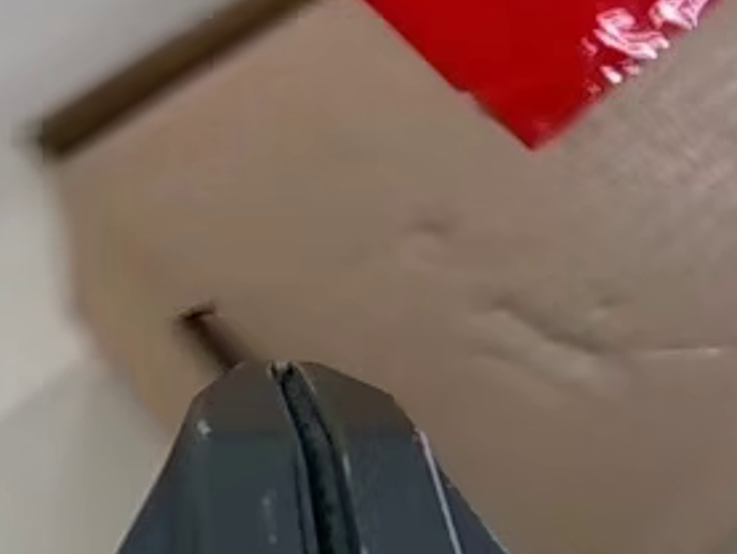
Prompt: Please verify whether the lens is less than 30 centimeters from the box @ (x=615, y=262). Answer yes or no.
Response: yes

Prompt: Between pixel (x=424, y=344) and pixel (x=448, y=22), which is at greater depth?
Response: pixel (x=448, y=22)

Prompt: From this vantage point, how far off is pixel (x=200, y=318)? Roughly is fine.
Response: 12 centimeters

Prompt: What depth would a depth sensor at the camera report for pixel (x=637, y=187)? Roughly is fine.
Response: 13 centimeters

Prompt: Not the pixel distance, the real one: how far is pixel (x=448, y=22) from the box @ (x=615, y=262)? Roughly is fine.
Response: 4 centimeters

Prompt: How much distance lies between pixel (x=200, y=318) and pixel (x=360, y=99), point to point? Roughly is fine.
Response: 4 centimeters

